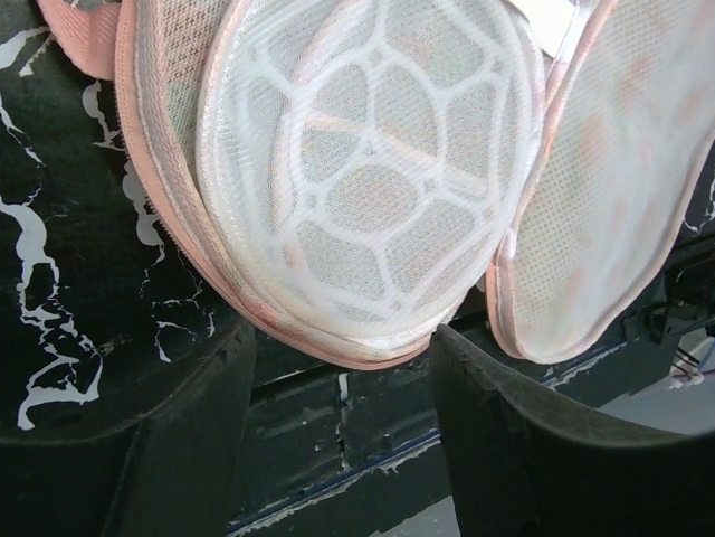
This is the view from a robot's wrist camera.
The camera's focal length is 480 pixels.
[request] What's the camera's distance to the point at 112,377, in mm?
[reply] 167mm
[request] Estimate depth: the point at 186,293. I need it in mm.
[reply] 172mm
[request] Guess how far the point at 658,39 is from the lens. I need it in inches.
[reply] 10.2in
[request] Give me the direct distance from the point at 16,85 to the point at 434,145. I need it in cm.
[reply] 14.4cm
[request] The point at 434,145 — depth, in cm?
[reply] 20.1cm
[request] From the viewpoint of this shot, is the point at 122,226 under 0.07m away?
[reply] no
